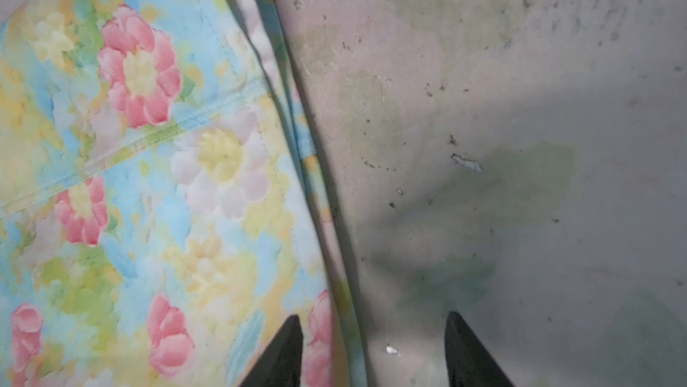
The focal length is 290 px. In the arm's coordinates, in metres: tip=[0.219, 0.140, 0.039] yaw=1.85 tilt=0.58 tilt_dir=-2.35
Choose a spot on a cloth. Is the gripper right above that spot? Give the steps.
Cloth: at (143, 238)
Where the gripper would land: (386, 293)
Error right in the image ≈ -0.127 m
Error up in the image ≈ 0.015 m
Image right, in the arm's axes = (cos(yaw), sin(yaw)) = (cos(1.85), sin(1.85)) = (-0.276, 0.961)
Image up, in the arm's axes = (-sin(yaw), cos(yaw)) = (-0.961, -0.276)
Move = error right × image right + error up × image up = -0.127 × (-0.276, 0.961) + 0.015 × (-0.961, -0.276) = (0.021, -0.126) m
Target = tip + move = (0.219, 0.140) + (0.021, -0.126) = (0.240, 0.014) m
Distance to move = √(0.021² + (-0.126)²) = 0.128 m
Lined up (within 0.02 m)? 0.128 ≥ 0.02, so no
